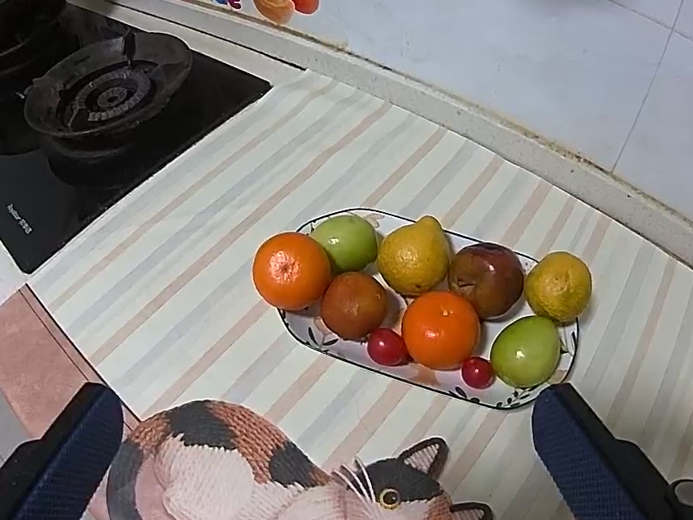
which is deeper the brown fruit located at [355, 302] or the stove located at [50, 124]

the stove

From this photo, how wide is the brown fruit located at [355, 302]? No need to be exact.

roughly 2 inches

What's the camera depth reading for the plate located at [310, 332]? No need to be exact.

roughly 17 inches

